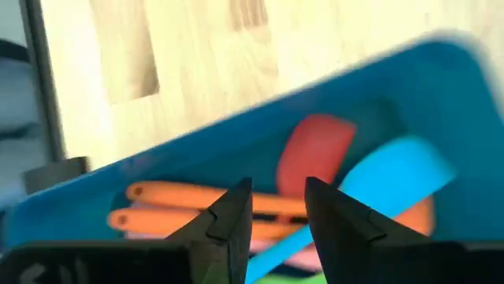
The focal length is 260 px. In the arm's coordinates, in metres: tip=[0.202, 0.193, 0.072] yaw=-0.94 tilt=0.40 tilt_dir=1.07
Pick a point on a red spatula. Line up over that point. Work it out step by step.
Red spatula: pixel (316, 150)
Spot straight below the gripper: (285, 170)
Offset right in the picture ≈ 0.020 m
Offset up in the picture ≈ 0.014 m
Picture right, in the arm's axes = (cos(yaw), sin(yaw)) = (cos(-0.94), sin(-0.94)) = (0.590, -0.808)
Picture up, in the arm's axes = (-sin(yaw), cos(yaw)) = (0.808, 0.590)
Move = offset right · picture right + offset up · picture up = 0.020 · (0.590, -0.808) + 0.014 · (0.808, 0.590) = (0.023, -0.008) m
Goal = tip + move = (0.202, 0.193) + (0.023, -0.008) = (0.225, 0.185) m
Distance to move = √(0.023² + (-0.008)²) = 0.024 m
Lined up before moving (within 0.02 m)? 0.024 ≥ 0.02, so no
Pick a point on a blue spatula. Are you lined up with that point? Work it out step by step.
Blue spatula: pixel (390, 177)
Spot straight below the gripper: (285, 170)
Offset right in the picture ≈ 0.063 m
Offset up in the picture ≈ -0.002 m
Picture right, in the arm's axes = (cos(yaw), sin(yaw)) = (cos(-0.94), sin(-0.94)) = (0.590, -0.808)
Picture up, in the arm's axes = (-sin(yaw), cos(yaw)) = (0.808, 0.590)
Move = offset right · picture right + offset up · picture up = 0.063 · (0.590, -0.808) + (-0.002) · (0.808, 0.590) = (0.036, -0.052) m
Goal = tip + move = (0.202, 0.193) + (0.036, -0.052) = (0.238, 0.141) m
Distance to move = √(0.036² + (-0.052)²) = 0.063 m
Lined up (within 0.02 m)? 0.063 ≥ 0.02, so no
